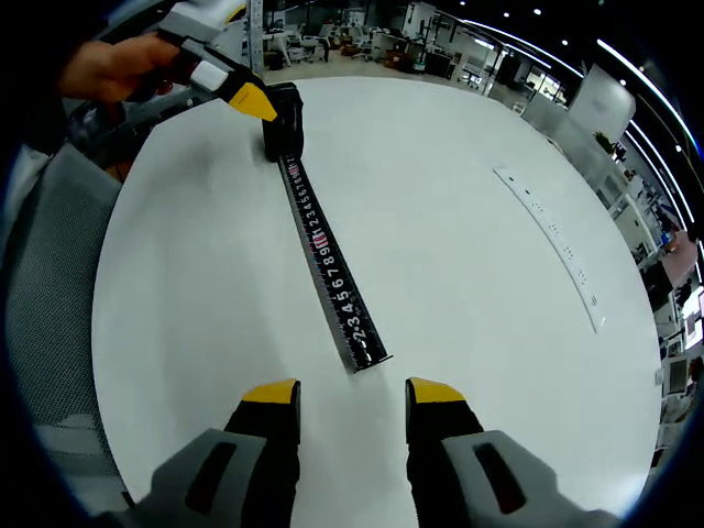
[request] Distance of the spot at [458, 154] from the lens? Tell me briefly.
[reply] The spot at [458, 154] lies at roughly 11.9 inches from the camera.
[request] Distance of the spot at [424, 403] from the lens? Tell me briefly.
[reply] The spot at [424, 403] lies at roughly 3.1 inches from the camera.
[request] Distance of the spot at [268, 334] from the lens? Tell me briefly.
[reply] The spot at [268, 334] lies at roughly 6.0 inches from the camera.
